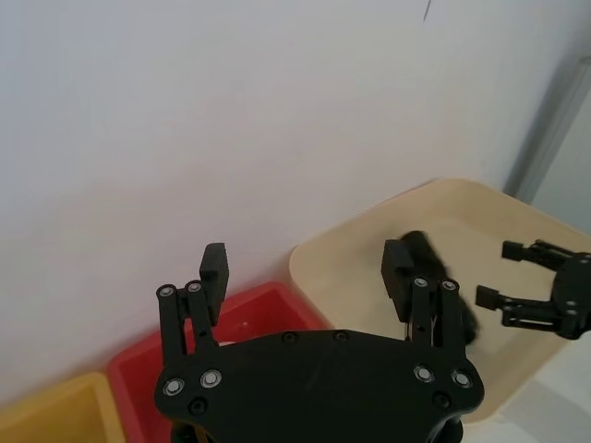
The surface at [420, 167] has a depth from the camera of 21 in.
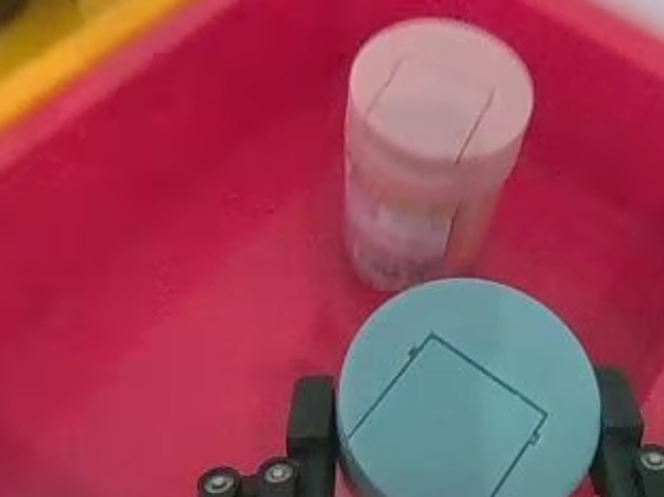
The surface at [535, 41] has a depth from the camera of 11 in.
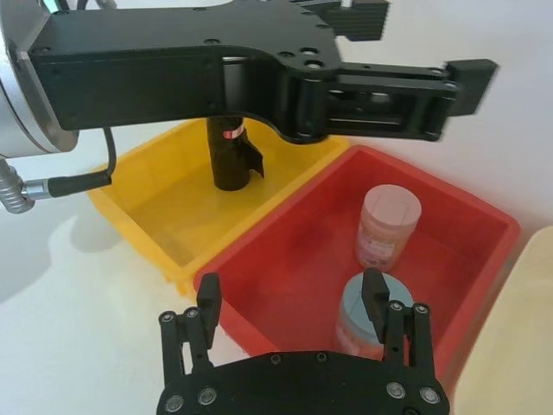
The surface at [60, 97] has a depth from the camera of 5 in.
